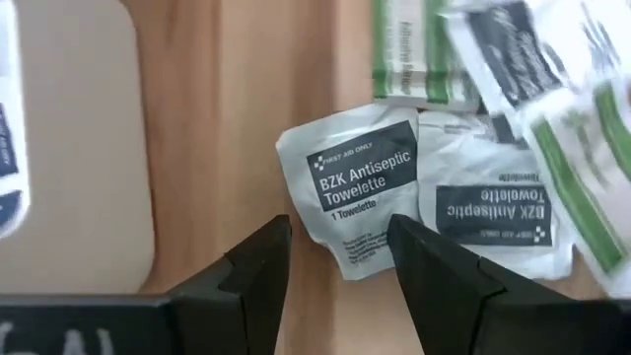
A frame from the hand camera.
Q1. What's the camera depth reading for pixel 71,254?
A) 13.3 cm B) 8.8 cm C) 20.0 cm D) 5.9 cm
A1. B

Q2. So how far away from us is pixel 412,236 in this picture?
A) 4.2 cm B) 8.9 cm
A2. B

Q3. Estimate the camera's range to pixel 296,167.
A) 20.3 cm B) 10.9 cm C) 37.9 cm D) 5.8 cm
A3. B

